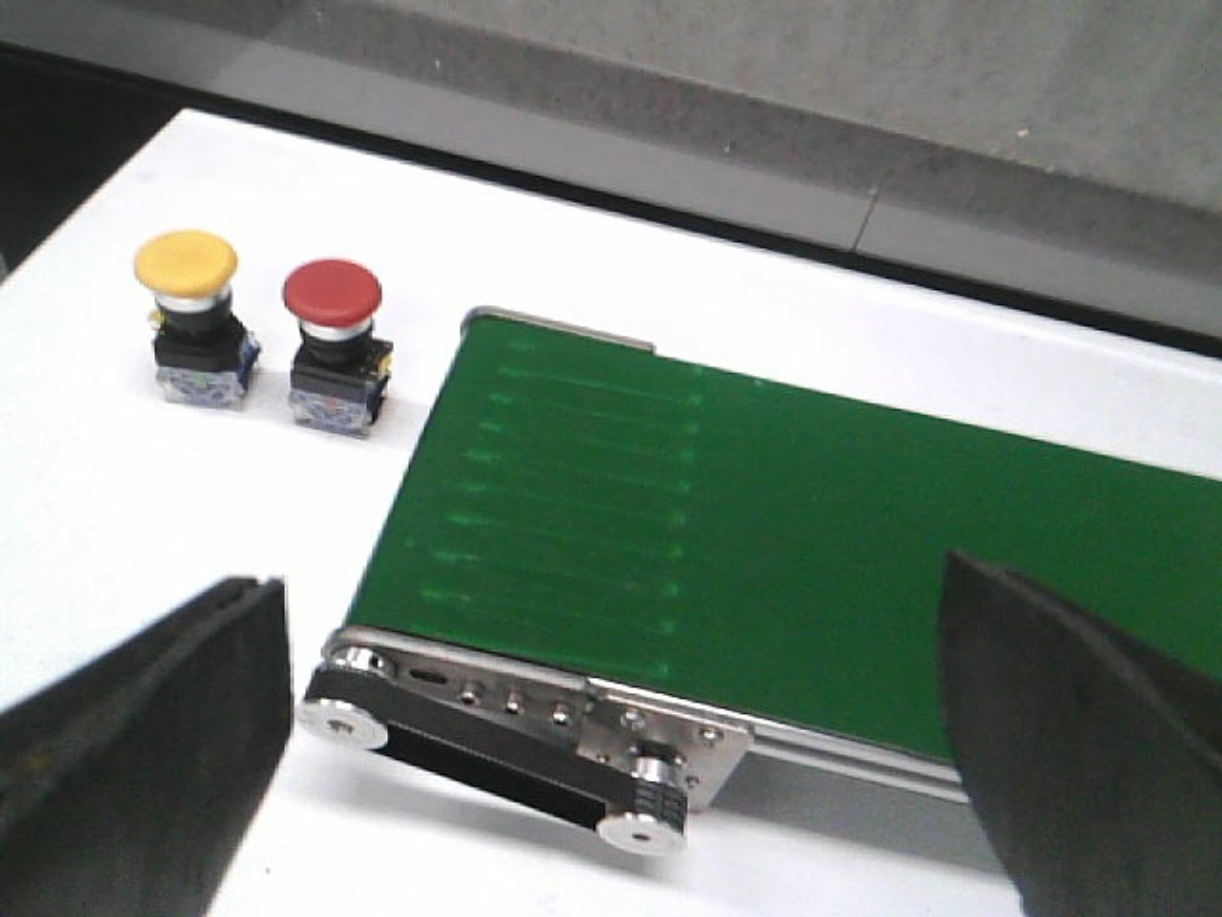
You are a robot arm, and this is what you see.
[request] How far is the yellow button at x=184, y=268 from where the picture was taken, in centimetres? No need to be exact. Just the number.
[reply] 38
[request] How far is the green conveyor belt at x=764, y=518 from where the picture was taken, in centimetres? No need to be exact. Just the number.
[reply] 34
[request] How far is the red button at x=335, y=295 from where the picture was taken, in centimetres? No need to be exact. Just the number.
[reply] 38
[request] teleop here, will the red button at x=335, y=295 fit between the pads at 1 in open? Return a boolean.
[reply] False
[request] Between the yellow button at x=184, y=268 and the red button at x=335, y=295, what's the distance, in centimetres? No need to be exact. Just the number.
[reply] 6
